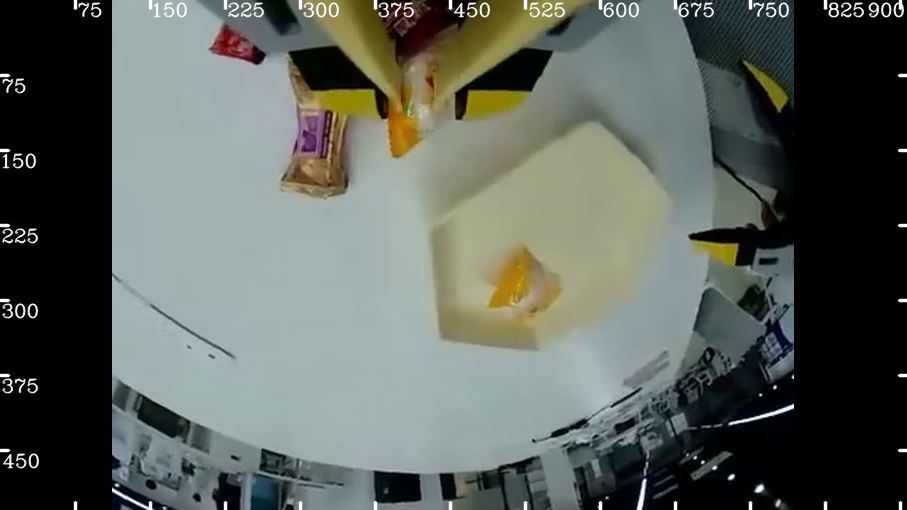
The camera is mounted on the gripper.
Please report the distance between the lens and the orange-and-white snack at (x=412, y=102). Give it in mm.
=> 114 mm.
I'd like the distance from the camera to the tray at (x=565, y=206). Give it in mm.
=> 208 mm.
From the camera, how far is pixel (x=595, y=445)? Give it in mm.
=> 4090 mm.
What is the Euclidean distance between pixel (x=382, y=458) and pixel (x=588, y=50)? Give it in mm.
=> 991 mm.
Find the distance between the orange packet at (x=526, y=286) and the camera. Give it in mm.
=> 226 mm.
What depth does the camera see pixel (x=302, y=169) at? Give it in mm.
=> 140 mm.
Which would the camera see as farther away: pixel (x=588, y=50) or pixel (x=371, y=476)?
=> Pixel (x=371, y=476).
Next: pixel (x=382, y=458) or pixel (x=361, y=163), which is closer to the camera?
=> Pixel (x=361, y=163).
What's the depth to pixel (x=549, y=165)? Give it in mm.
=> 182 mm.
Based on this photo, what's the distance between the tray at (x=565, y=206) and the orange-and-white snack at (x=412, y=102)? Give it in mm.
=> 142 mm.
